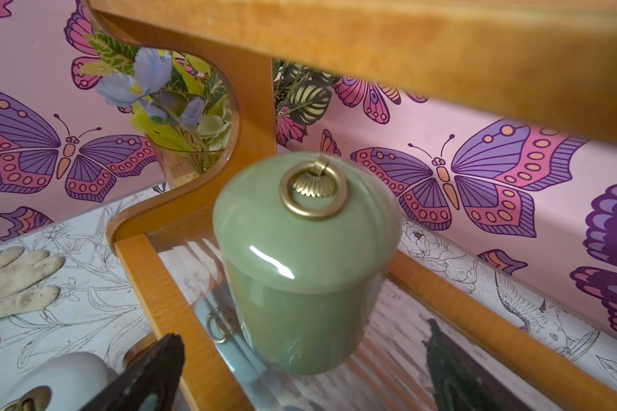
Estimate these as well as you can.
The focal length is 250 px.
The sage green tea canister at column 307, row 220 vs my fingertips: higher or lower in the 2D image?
Higher.
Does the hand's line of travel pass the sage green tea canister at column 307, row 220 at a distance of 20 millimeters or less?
No.
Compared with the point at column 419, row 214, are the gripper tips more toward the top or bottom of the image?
Bottom.
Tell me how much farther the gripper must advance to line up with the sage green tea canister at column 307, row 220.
15 millimeters.
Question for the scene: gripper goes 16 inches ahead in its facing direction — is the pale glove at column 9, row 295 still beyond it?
No.
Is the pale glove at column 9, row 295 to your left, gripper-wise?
Yes.
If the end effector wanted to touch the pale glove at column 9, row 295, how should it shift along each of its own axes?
369 millimeters to the left, 149 millimeters down, 170 millimeters forward.
